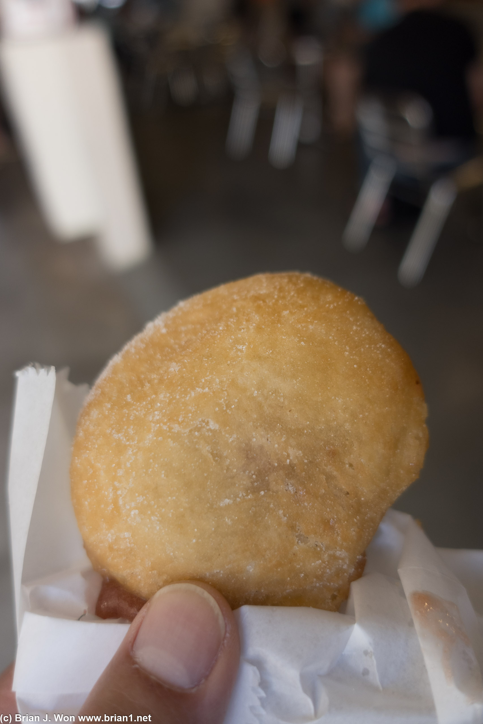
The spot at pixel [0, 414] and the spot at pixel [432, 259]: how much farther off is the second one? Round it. approx. 0.4 meters
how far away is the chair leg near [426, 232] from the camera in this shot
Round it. approx. 2.2 meters
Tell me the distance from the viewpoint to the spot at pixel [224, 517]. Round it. approx. 0.7 meters
